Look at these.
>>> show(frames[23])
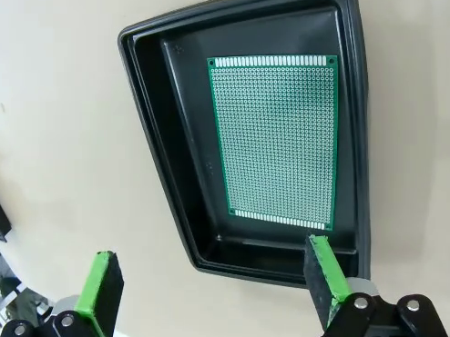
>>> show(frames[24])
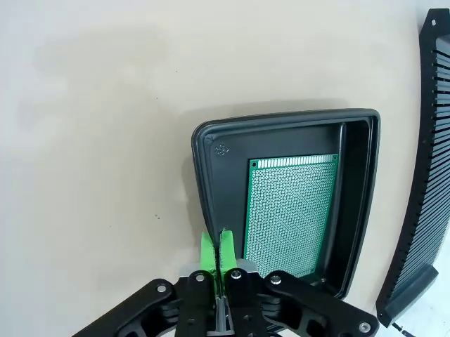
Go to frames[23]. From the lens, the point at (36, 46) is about 261 millimetres away.
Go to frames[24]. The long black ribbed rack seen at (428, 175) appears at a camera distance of 238 millimetres.
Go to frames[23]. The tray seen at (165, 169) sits 221 millimetres from the camera.
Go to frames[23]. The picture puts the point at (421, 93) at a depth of 154 millimetres.
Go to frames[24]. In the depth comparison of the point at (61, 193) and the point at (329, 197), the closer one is the point at (61, 193).
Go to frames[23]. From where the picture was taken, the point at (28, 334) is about 81 millimetres away.
